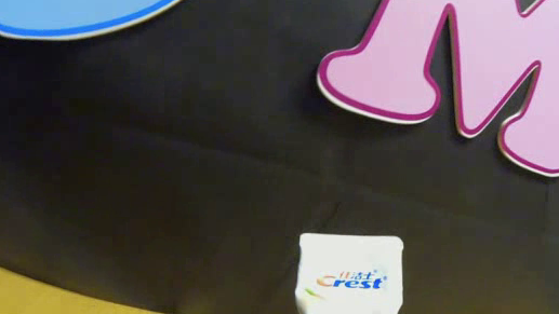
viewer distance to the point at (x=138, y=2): 0.251m
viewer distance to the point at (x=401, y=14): 0.275m
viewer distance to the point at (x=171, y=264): 0.345m
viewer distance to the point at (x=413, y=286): 0.367m
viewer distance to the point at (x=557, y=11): 0.279m
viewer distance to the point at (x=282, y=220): 0.330m
